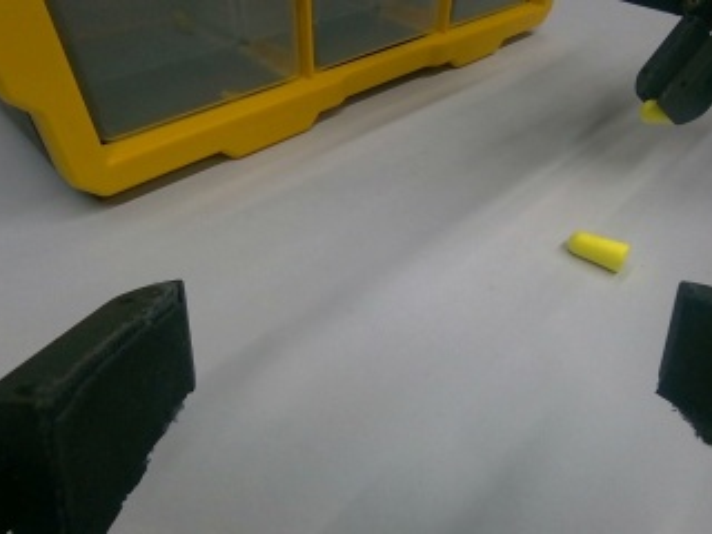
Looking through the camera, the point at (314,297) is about 196 mm away.
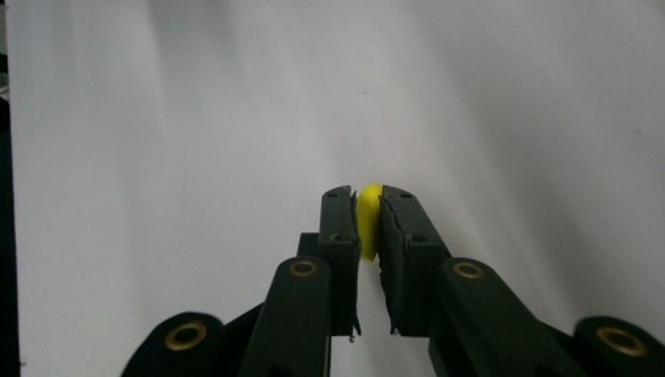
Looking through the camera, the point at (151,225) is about 150 mm away.
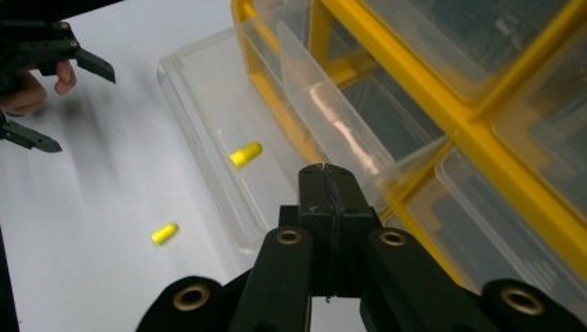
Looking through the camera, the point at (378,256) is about 66 mm away.
